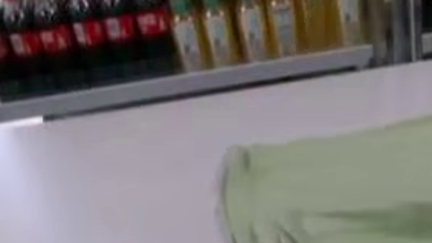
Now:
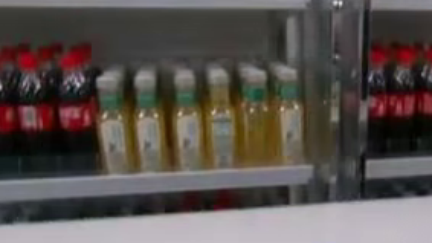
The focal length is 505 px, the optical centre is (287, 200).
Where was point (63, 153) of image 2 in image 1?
[146, 58]
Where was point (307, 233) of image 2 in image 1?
[344, 94]
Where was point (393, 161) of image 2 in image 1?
out of view
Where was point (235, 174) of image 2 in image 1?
[299, 61]
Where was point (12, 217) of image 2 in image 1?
hidden
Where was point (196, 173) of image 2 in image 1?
[263, 63]
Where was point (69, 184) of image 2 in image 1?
[155, 85]
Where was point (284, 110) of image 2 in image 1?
out of view
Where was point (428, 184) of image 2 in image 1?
out of view
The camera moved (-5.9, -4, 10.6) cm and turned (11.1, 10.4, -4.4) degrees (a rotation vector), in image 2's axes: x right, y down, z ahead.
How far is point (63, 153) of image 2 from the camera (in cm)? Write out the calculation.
In image 1: (146, 58)
Lens distortion: small
Corrected for the turn = (146, 58) rotated by (-11.1, -10.4, 4.4) degrees = (56, 139)
Parallax in y = 139 - 153 = -14 px
Pixels from centre = 139 - 200 = -61 px
Depth = (focal length · move down - pixels from centre · move ahead) / parallax = (505 · (-4) - (-61) · 10.6) / (-14) = (-2020 - (-646.6)) / (-14) = -1373.4 / (-14) = 98.1 cm
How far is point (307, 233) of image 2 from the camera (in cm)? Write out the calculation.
In image 1: (344, 94)
Lens distortion: small
Corrected for the turn = (344, 94) rotated by (-11.1, -10.4, 4.4) degrees = (256, 195)
Parallax in x = 256 - 307 = -51 px
Pixels from centre = 256 - 287 = -31 px
Depth = (focal length · move right - pixels from centre · move ahead) / parallax = (505 · (-5.9) - (-31) · 10.6) / (-51) = (-2979.5 - (-328.6)) / (-51) = -2650.9 / (-51) = 52.0 cm
